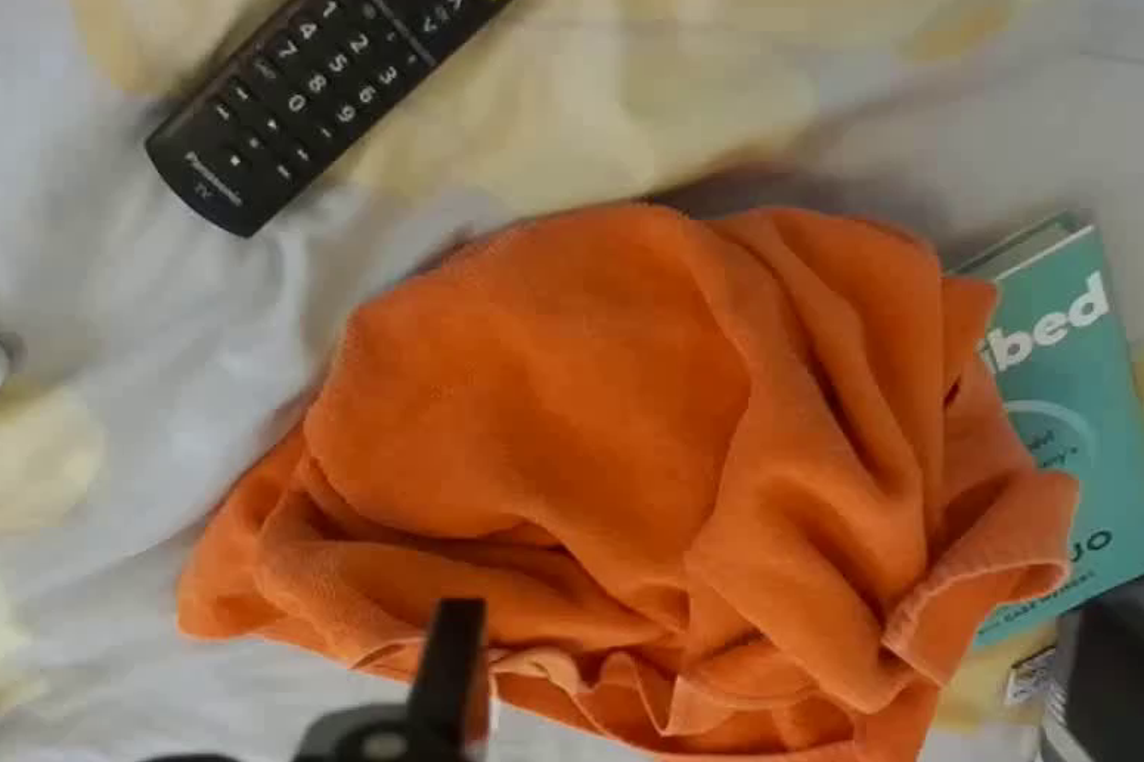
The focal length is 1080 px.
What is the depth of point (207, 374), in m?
0.458
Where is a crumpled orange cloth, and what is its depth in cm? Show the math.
Location: (591, 396)
Endpoints: (330, 372), (1061, 579)
Size in the image = √((1061 − 330)² + (579 − 372)²) = 760 px
True size ≈ 30.6 cm
Distance from the camera = focal length × true size / size in the image = 1080 × 30.6 / 760 = 43.5 cm
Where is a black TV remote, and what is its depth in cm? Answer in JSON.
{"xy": [324, 102], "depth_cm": 39.4}
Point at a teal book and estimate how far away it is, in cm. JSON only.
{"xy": [1070, 414], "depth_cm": 54.1}
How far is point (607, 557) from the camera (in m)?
0.435
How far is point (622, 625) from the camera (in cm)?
47.0
